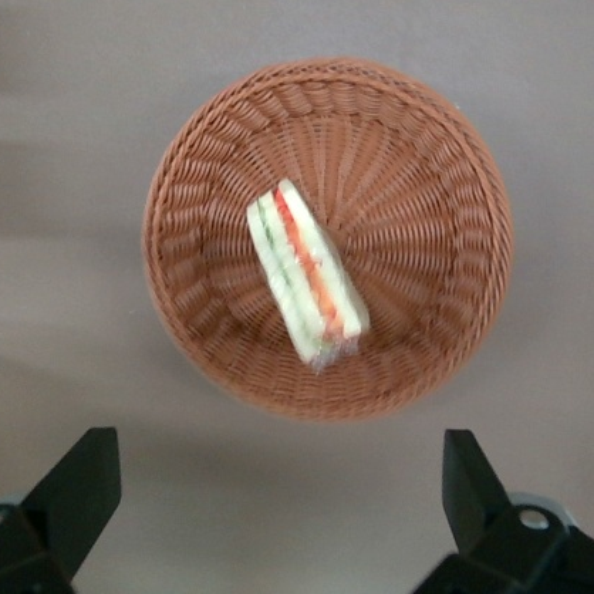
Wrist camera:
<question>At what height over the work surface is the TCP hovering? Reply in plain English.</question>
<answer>The drop is 33.8 centimetres.</answer>
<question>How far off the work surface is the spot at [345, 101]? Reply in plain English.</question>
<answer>Its height is 3.2 centimetres.</answer>
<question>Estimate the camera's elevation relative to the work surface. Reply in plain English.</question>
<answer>It's 48.7 centimetres up.</answer>
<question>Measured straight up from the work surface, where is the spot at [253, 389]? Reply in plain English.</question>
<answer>It's 4.8 centimetres up.</answer>
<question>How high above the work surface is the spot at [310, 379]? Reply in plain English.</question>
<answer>It's 2.8 centimetres up.</answer>
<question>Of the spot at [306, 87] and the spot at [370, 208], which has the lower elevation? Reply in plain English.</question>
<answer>It's the spot at [370, 208].</answer>
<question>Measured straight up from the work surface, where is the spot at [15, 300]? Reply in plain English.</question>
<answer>It's 0.0 centimetres up.</answer>
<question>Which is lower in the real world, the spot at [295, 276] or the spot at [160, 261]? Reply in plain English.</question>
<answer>The spot at [160, 261] is lower.</answer>
